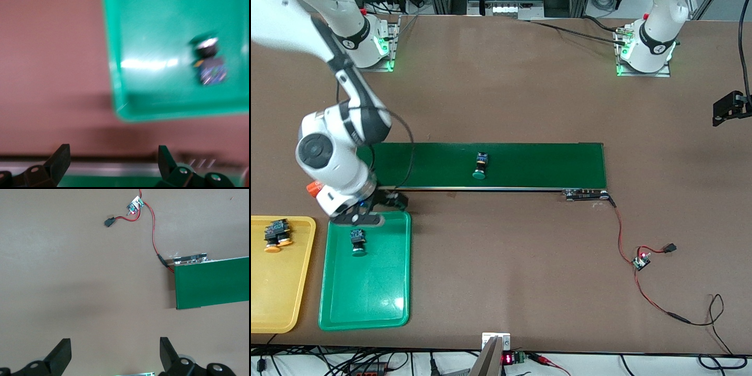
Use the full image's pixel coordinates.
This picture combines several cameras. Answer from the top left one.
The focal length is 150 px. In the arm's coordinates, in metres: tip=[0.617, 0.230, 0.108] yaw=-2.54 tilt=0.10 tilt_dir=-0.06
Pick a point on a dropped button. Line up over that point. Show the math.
Dropped button: pixel (208, 64)
Spot straight below the gripper: (123, 123)
Offset right in the image ≈ 0.135 m
Offset up in the image ≈ 0.099 m
Image right, in the arm's axes = (cos(yaw), sin(yaw)) = (cos(-2.54), sin(-2.54)) = (-0.824, -0.566)
Image up, in the arm's axes = (-sin(yaw), cos(yaw)) = (0.566, -0.824)
Move = offset right × image right + offset up × image up = 0.135 × (-0.824, -0.566) + 0.099 × (0.566, -0.824) = (-0.055, -0.158) m
Target = tip + move = (0.617, 0.230) + (-0.055, -0.158) = (0.562, 0.072) m
Distance to move = √((-0.055)² + (-0.158)²) = 0.167 m
Already lined up (within 0.02 m)? 0.167 ≥ 0.02, so no
